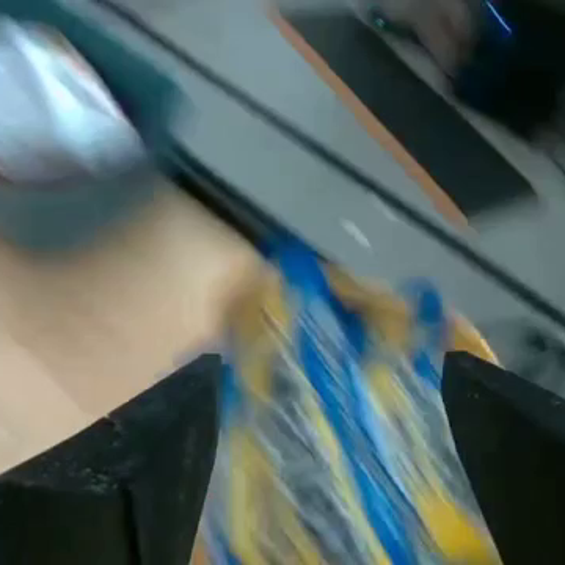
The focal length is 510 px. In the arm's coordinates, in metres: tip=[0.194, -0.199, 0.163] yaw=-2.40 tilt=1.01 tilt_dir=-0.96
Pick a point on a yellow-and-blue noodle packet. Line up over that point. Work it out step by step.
Yellow-and-blue noodle packet: at (339, 488)
Spot straight below the gripper: (242, 512)
Offset right in the image: about 0.039 m
Offset up in the image: about 0.009 m
Image right, in the arm's axes = (cos(yaw), sin(yaw)) = (cos(-2.40), sin(-2.40)) = (-0.737, -0.675)
Image up, in the arm's axes = (-sin(yaw), cos(yaw)) = (0.675, -0.737)
Move = offset right * image right + offset up * image up = 0.039 * (-0.737, -0.675) + 0.009 * (0.675, -0.737) = (-0.023, -0.033) m
Target = tip + move = (0.194, -0.199) + (-0.023, -0.033) = (0.171, -0.232) m
Distance to move = sqrt((-0.023)^2 + (-0.033)^2) = 0.040 m
Lined up to begin with (within 0.02 m)? 0.040 >= 0.02, so no
